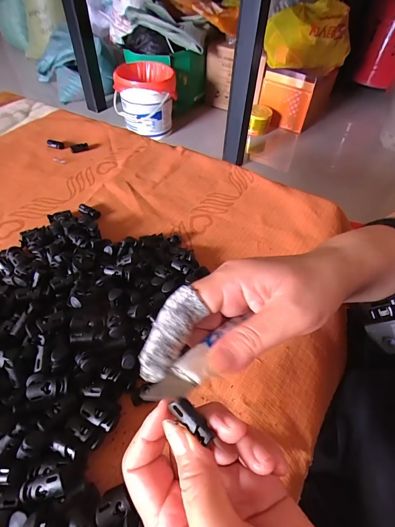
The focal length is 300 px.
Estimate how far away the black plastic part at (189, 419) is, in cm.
15.1
